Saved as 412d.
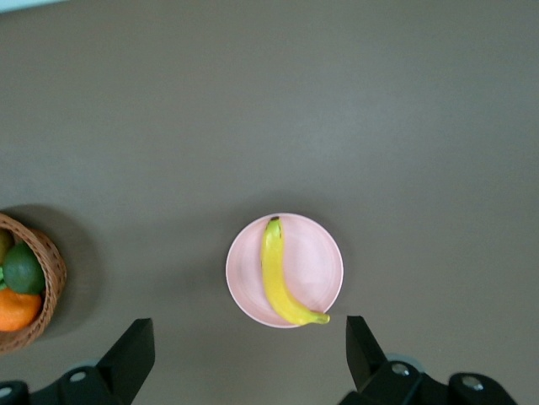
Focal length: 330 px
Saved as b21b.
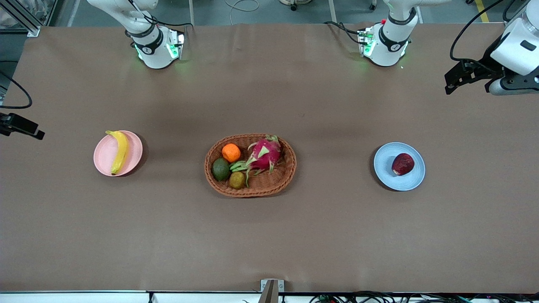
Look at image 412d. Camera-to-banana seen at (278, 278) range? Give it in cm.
54.2 cm
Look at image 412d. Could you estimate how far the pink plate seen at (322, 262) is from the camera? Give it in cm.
55.8 cm
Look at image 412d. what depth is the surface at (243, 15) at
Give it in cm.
52.8 cm
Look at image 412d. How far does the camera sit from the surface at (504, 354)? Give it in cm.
56.9 cm
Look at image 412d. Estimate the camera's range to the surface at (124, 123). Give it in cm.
55.6 cm
